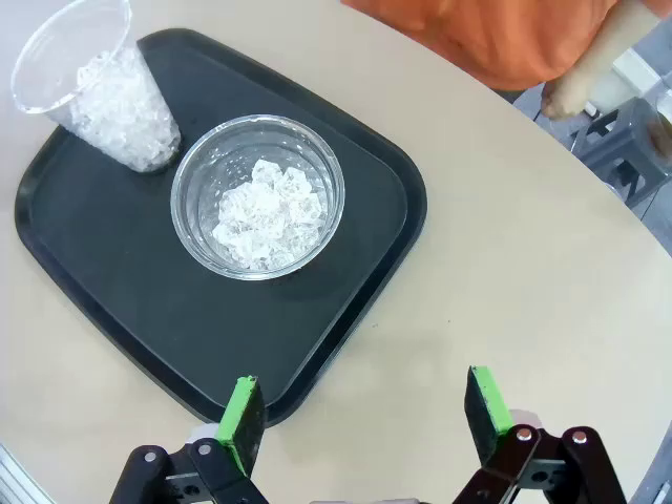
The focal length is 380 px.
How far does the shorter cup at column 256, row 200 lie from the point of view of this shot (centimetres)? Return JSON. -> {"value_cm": 30.2}
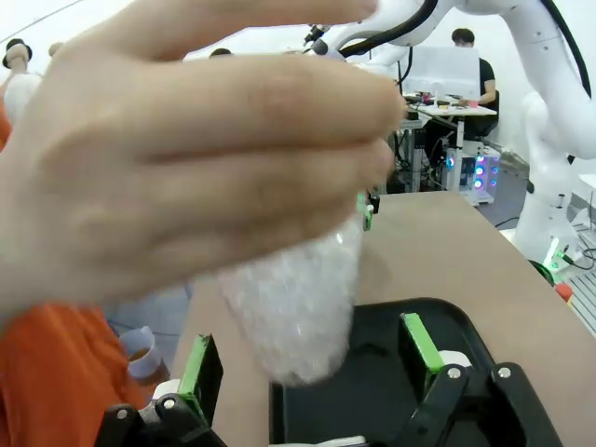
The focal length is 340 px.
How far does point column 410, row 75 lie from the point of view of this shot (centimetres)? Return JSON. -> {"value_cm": 213.0}
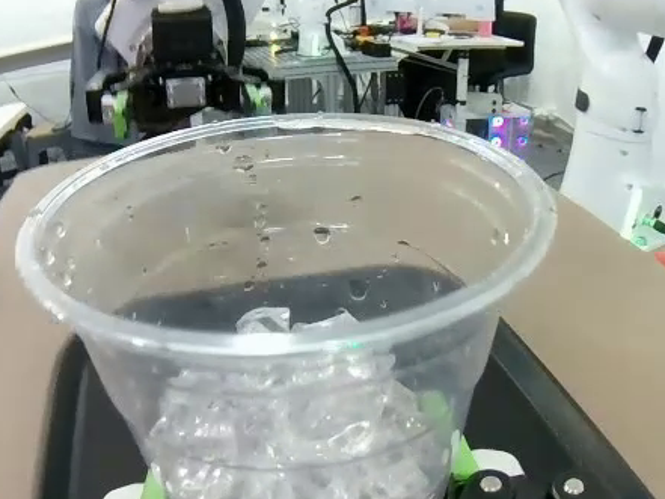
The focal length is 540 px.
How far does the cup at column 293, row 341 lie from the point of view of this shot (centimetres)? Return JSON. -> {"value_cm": 7.3}
